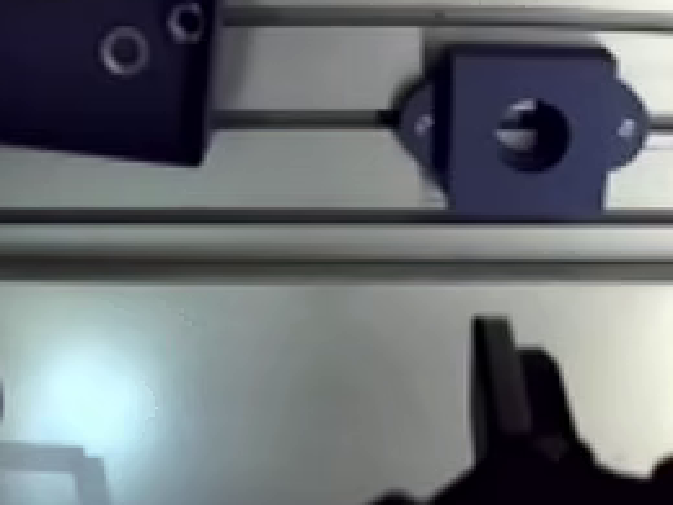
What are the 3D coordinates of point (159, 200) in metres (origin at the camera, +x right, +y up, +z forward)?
(-0.088, 0.025, 0.489)

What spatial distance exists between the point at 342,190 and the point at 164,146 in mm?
90

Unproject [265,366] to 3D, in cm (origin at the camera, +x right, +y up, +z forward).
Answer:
(-3.7, -5.9, 51.4)

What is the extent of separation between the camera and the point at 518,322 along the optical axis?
0.501 m

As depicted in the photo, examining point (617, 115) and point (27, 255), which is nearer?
point (617, 115)

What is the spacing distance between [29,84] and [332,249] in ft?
0.561

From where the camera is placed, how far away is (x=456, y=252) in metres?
0.497

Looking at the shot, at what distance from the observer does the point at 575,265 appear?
0.497 m

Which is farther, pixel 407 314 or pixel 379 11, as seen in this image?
pixel 407 314

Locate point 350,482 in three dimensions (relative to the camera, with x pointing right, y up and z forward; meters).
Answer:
(0.007, -0.128, 0.545)

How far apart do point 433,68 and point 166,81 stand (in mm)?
124

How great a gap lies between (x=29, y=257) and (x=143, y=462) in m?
0.131

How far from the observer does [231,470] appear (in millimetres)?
544

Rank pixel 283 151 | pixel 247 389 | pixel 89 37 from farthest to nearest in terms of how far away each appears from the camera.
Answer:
1. pixel 247 389
2. pixel 283 151
3. pixel 89 37

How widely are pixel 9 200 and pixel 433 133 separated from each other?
0.715 feet

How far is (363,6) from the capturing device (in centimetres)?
45.1

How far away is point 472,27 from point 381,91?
0.171ft

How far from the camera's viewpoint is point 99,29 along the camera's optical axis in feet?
1.461

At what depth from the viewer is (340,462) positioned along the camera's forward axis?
21.18 inches

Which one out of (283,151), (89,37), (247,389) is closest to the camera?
(89,37)

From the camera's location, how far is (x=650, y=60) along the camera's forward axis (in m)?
0.450

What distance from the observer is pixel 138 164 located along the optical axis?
479mm

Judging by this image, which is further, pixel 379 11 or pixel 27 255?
pixel 27 255
